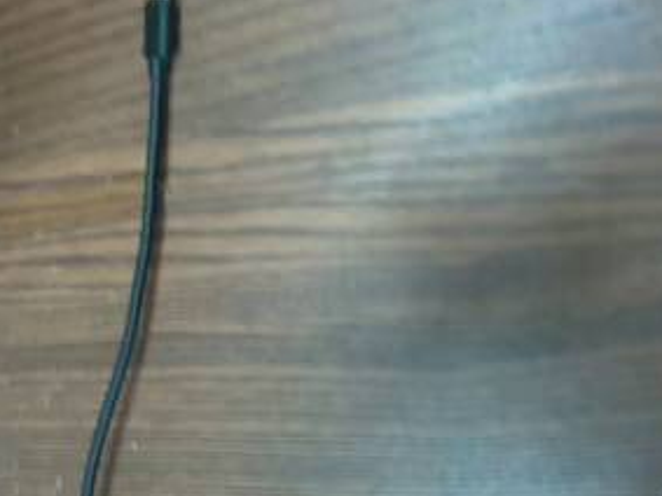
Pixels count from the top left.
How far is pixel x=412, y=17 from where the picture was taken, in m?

0.242 meters.

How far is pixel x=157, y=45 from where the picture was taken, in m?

0.259 meters.

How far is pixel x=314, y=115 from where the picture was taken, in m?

0.256 meters.

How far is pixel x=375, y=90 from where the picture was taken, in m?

0.249 meters.

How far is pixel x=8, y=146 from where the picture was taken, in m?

0.290 meters.

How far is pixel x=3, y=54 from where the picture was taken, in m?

0.284 meters.

